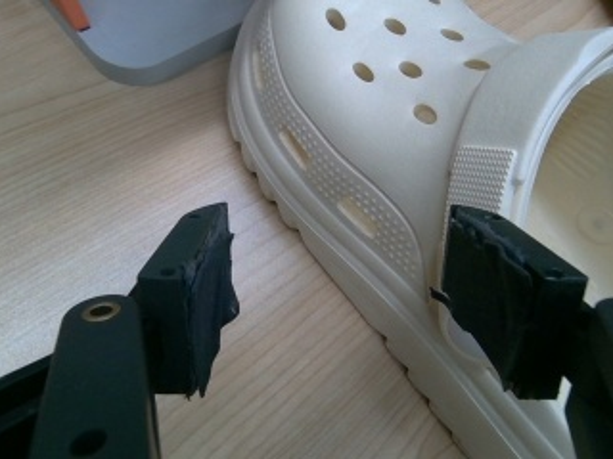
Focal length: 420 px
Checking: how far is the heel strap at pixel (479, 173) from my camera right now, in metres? around 0.102m
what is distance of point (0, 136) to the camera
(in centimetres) around 16.7cm
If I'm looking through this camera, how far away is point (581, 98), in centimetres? around 14.8cm
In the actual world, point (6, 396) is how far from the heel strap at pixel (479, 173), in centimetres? around 10.4cm
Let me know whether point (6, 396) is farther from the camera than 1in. yes
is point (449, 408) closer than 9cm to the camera no
